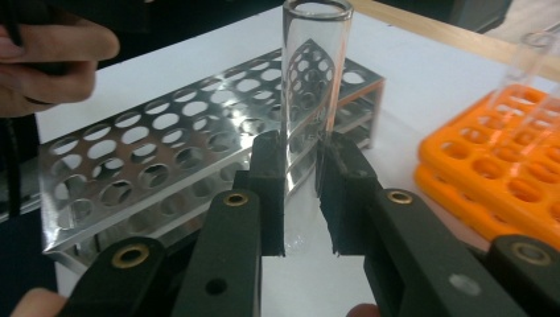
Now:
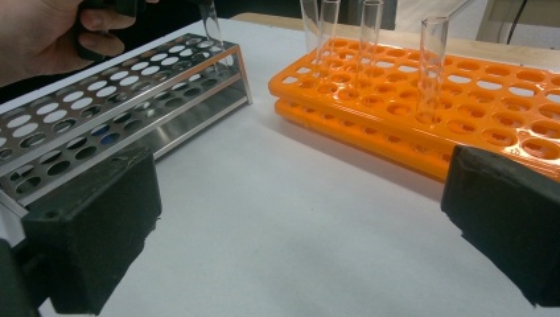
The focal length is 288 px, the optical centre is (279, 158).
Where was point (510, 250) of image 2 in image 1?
on the gripper
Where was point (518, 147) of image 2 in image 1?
out of view
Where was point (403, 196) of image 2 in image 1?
out of view
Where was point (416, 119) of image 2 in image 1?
out of view
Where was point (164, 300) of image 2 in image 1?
out of view
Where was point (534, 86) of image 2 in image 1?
out of view
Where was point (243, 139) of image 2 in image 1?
hidden
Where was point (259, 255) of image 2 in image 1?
out of view
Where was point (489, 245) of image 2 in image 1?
on the gripper
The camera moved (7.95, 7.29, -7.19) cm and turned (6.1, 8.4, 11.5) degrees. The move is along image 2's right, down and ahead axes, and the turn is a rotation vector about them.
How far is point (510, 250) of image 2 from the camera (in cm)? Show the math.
Match in image 1: it moves with the camera, so can't triangulate
Depth ≈ 6.8 cm
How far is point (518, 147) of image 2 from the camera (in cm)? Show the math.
Match in image 1: out of view, so can't triangulate
Depth ≈ 18.0 cm
